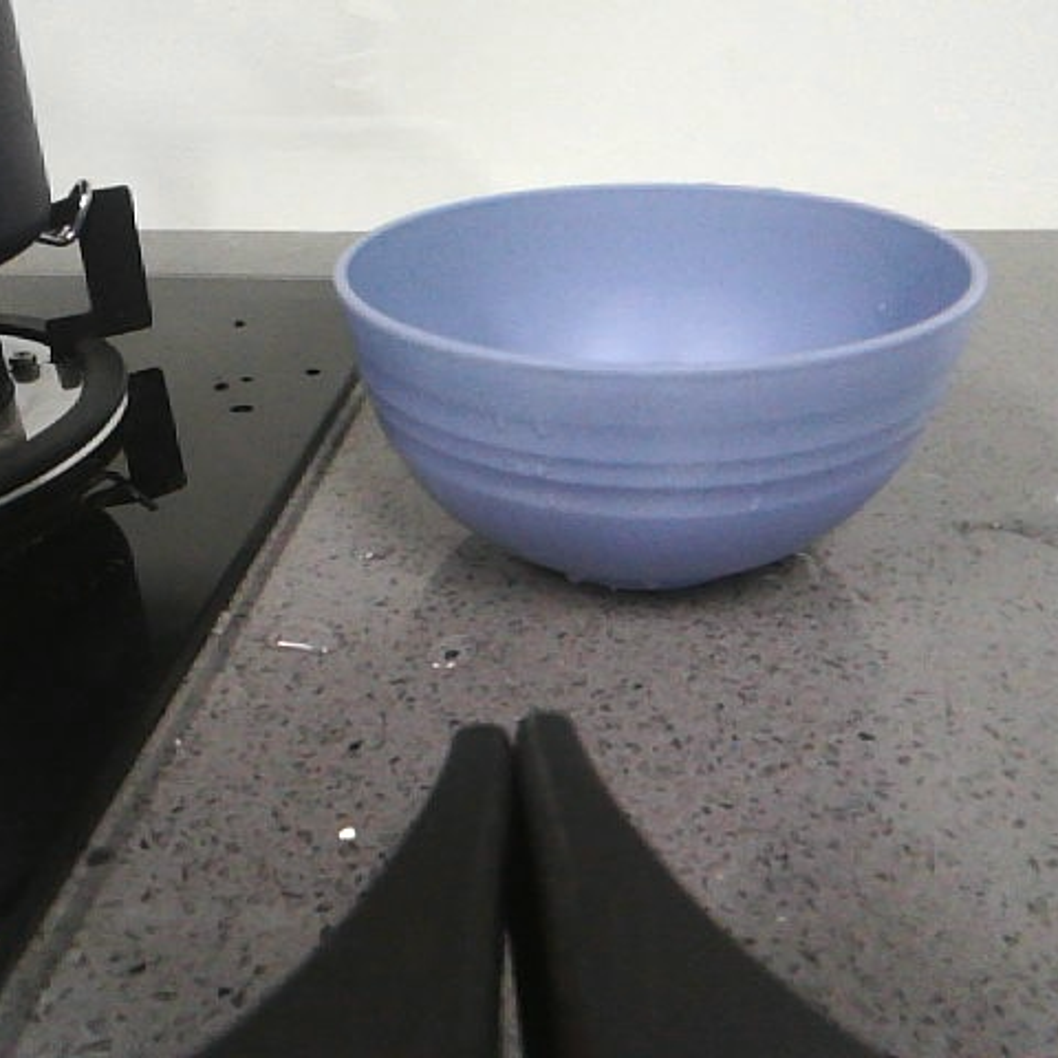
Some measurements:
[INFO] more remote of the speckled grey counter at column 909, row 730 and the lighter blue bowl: the speckled grey counter
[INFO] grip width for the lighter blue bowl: 12.0cm
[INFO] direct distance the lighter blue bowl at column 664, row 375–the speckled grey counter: 9.1cm
